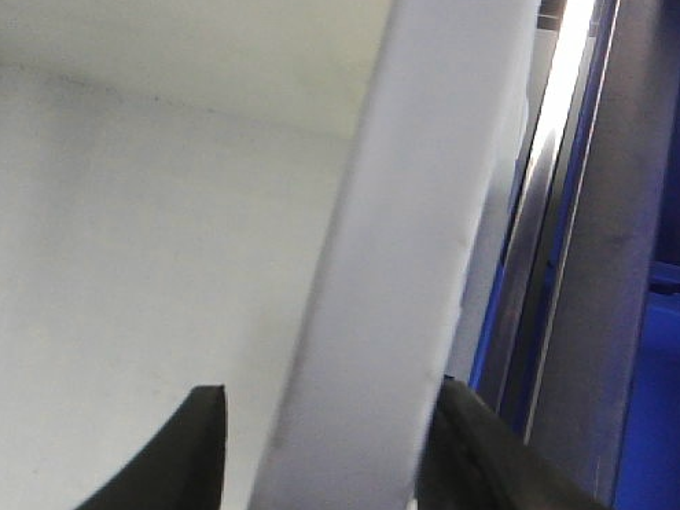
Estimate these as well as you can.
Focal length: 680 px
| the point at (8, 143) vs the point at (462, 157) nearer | point at (462, 157) |
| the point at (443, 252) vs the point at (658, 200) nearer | point at (443, 252) |
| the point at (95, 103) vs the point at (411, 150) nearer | point at (411, 150) |
